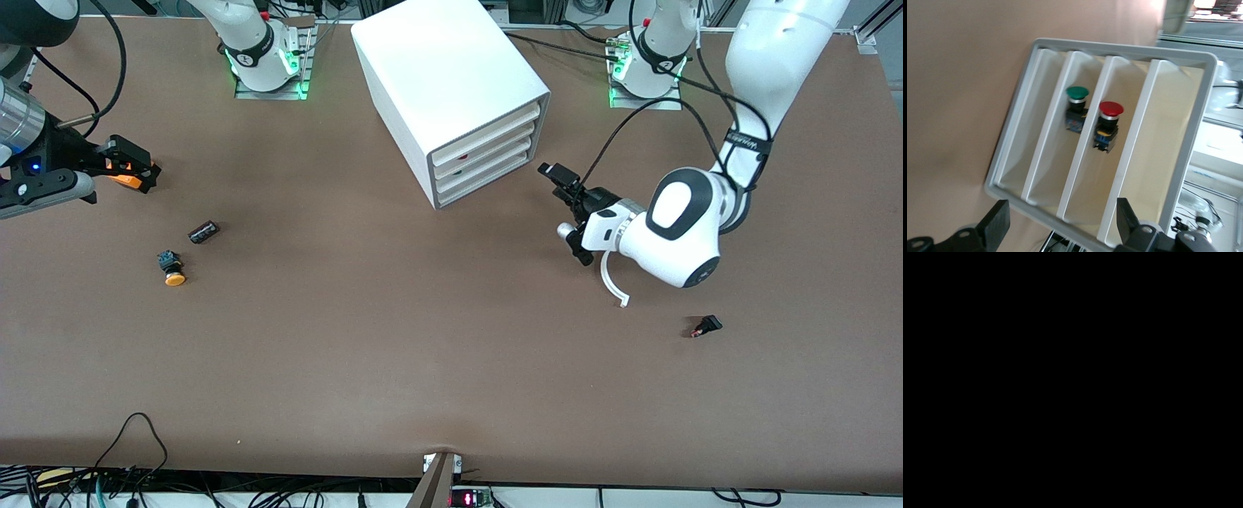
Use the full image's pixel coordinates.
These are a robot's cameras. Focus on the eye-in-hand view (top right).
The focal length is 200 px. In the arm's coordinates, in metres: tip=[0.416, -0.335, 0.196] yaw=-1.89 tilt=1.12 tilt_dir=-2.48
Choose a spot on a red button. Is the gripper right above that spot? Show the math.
Red button: pixel (1111, 113)
Spot straight below the gripper: (924, 133)
Offset right in the image ≈ 0.173 m
Offset up in the image ≈ -0.013 m (measured parallel to the ground, though from here the point appears above the landing spot)
Image right, in the arm's axes = (cos(yaw), sin(yaw)) = (cos(-1.89), sin(-1.89)) = (-0.314, -0.949)
Image up, in the arm's axes = (-sin(yaw), cos(yaw)) = (0.949, -0.314)
Move = offset right · image right + offset up · image up = 0.173 · (-0.314, -0.949) + (-0.013) · (0.949, -0.314) = (-0.067, -0.160) m
New position = tip + move = (0.416, -0.335) + (-0.067, -0.160) = (0.349, -0.495) m
Distance to move = √((-0.067)² + (-0.160)²) = 0.173 m
Lined up (within 0.02 m)? 0.173 ≥ 0.02, so no
